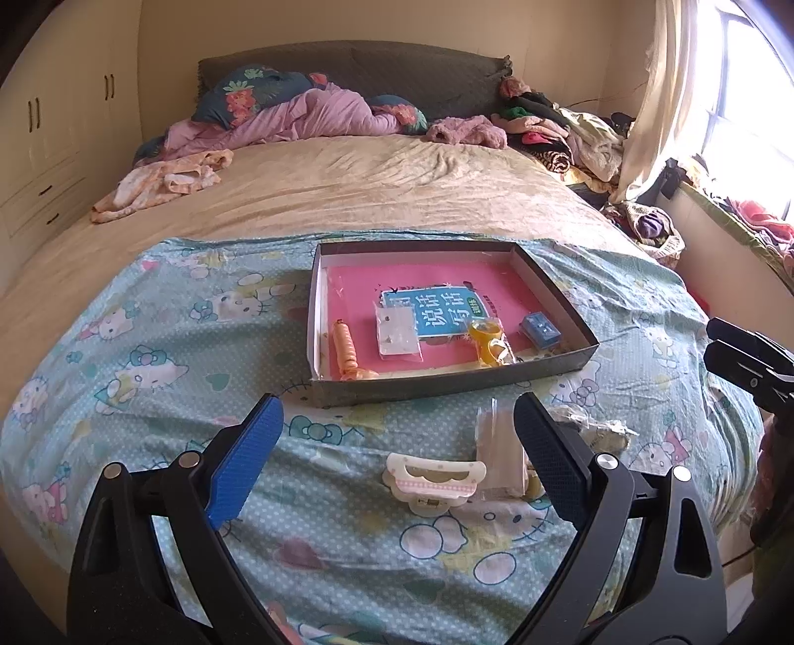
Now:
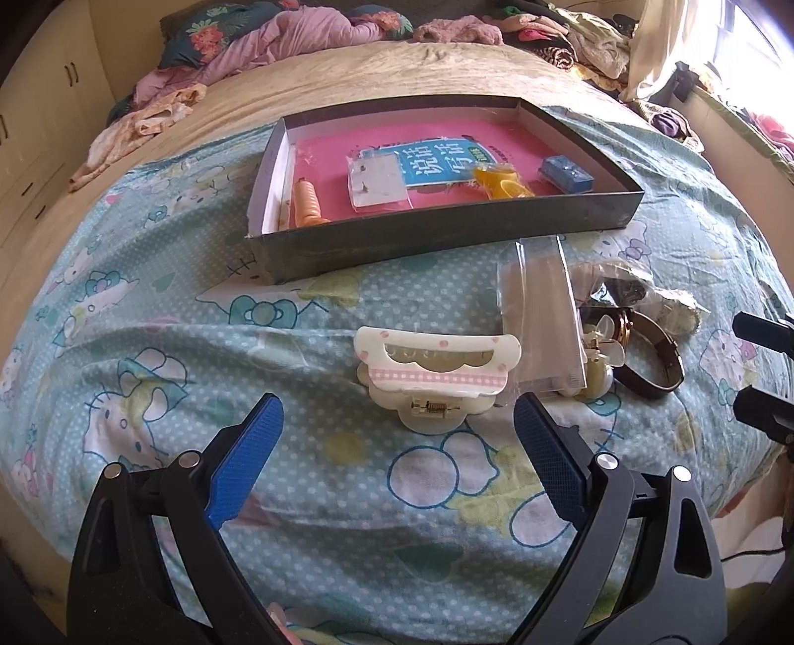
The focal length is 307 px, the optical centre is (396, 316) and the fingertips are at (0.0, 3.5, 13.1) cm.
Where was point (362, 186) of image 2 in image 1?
[386, 337]
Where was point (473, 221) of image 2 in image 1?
[464, 381]
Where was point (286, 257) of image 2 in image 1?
[334, 394]
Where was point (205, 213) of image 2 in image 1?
[255, 328]
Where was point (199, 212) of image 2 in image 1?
[250, 326]
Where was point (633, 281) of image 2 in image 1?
[571, 423]
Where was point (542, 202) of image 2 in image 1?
[515, 366]
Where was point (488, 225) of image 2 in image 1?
[474, 381]
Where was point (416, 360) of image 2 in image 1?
[423, 475]
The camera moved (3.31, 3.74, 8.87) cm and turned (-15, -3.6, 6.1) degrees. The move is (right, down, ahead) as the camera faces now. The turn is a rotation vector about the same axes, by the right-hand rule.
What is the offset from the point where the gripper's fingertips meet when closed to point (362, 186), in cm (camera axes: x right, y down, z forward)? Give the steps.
In image 1: (386, 337)
Lens distortion: too large to triangulate
Depth ≈ 21.7 cm
Right of the camera ≈ -2.6 cm
Down from the camera ≈ -9.8 cm
Offset = (right, down, depth) − fingertips = (-2.6, -9.8, 21.7) − (0.0, 3.5, 13.1) = (-2.6, -13.3, 8.6) cm
If I closed now, would that point be between the fingertips? no
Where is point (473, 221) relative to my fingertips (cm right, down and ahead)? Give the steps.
In image 1: (464, 381)
Lens distortion: too large to triangulate
Depth ≈ 17.2 cm
Right of the camera ≈ 4.6 cm
Down from the camera ≈ -5.7 cm
Offset = (right, down, depth) − fingertips = (4.6, -5.7, 17.2) − (0.0, 3.5, 13.1) = (4.6, -9.2, 4.1) cm
If I closed now, would that point be between the fingertips? no
